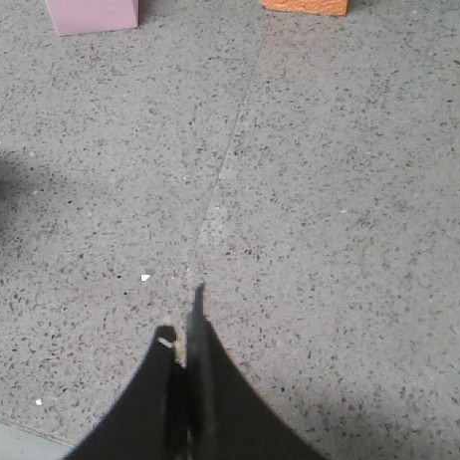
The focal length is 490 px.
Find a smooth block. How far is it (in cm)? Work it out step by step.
Location: (74, 17)
Edges: (52, 17), (137, 17)
Apparent size = 137 - 52 = 85 px
Physical size ≈ 6.1 cm
Distance = focal length · physical size / apparent size = 490 · 6.1 / 85 = 35.2 cm
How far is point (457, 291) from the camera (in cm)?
23.8
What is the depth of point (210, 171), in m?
0.290
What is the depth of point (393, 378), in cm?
22.2
